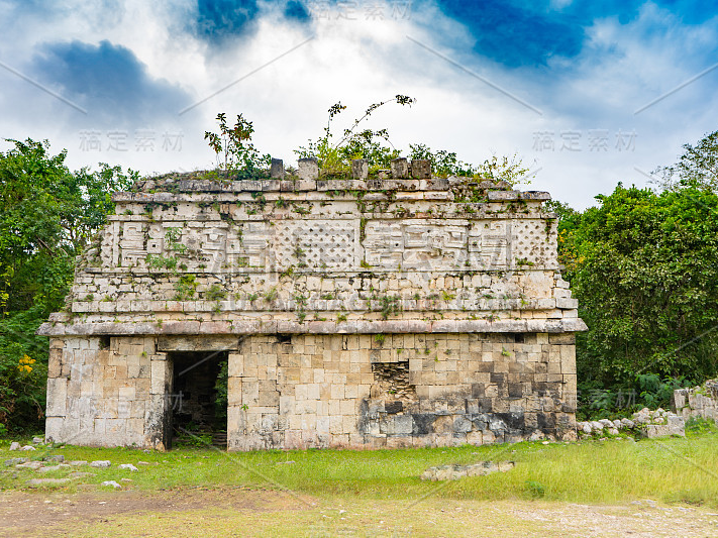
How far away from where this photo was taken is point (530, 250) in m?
11.8

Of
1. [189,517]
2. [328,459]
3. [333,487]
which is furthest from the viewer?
[328,459]

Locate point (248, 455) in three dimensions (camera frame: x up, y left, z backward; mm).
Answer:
(-3171, 1868, -10809)

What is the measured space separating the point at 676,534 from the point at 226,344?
763 centimetres

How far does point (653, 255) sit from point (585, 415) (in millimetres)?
4212

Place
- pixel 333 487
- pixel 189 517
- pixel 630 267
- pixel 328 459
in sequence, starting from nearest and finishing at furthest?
1. pixel 189 517
2. pixel 333 487
3. pixel 328 459
4. pixel 630 267

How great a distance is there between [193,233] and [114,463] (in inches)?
165

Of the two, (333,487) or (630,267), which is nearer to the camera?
(333,487)

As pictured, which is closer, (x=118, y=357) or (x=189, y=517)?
(x=189, y=517)

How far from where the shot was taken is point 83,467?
921cm

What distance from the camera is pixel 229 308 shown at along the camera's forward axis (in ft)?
37.5

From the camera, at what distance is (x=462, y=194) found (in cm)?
1192

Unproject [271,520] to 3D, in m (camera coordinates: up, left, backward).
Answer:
(-2.67, 0.93, -6.76)

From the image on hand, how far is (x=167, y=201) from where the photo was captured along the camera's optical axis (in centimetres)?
1171

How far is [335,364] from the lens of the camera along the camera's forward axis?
1134 cm

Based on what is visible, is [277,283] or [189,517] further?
[277,283]

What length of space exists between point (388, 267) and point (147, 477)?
17.4 ft

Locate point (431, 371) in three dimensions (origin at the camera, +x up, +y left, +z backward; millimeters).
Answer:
(-1846, -1303, -11403)

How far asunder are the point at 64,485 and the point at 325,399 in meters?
4.43

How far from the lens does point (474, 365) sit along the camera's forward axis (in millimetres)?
11456

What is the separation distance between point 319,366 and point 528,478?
435 cm

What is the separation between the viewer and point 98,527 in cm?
635

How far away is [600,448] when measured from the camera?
10.4m
